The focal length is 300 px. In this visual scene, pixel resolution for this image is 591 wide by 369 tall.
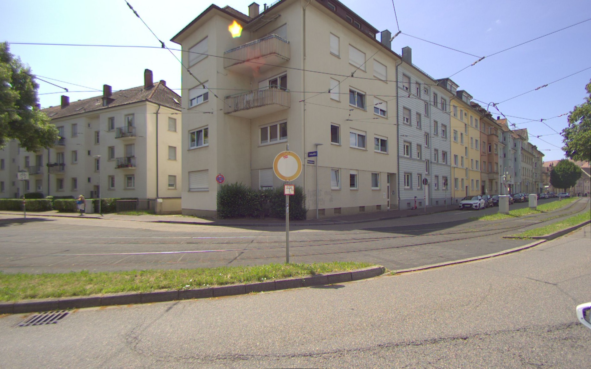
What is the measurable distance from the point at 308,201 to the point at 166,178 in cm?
1872

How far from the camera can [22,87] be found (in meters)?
21.7

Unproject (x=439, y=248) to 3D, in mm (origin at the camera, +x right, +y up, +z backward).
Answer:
(3974, -1670, -8528)

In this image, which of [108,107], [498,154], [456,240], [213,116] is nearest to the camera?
[456,240]

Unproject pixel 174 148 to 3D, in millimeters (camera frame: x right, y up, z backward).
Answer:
(-13014, 3896, -32045)

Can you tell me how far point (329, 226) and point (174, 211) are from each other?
50.8 ft

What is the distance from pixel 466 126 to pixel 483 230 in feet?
122

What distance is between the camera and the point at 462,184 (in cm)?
4239

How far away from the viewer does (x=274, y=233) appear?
1160 cm

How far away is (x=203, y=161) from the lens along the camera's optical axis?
21154 millimetres

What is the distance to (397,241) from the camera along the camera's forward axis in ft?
32.7

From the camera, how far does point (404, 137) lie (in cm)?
2907

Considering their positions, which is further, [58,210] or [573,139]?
[573,139]

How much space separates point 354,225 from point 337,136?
8.47 m

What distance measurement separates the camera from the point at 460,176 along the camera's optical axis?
4230cm

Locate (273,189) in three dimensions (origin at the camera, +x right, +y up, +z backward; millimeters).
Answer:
(-1541, -167, -19103)

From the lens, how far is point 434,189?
34.6 meters

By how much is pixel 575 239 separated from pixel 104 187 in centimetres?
3627

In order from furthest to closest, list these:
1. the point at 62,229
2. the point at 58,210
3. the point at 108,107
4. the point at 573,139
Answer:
1. the point at 573,139
2. the point at 108,107
3. the point at 58,210
4. the point at 62,229

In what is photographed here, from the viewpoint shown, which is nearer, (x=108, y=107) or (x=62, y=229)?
(x=62, y=229)

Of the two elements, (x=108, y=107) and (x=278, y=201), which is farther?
(x=108, y=107)

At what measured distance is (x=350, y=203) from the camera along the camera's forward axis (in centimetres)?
2251

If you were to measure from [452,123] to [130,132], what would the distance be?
37916 mm
